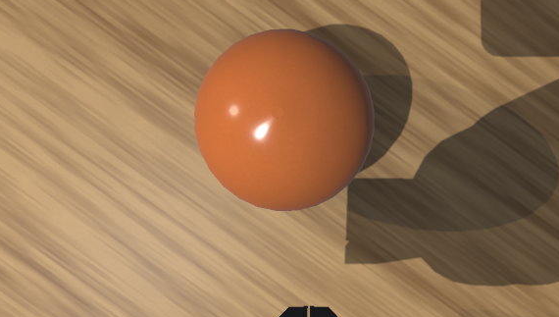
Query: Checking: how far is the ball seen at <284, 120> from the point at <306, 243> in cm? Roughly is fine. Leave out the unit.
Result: 8
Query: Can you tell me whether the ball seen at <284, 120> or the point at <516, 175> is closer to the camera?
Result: ball seen at <284, 120>
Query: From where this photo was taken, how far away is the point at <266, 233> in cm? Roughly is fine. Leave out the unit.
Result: 18
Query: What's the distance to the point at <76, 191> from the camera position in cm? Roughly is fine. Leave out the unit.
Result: 19
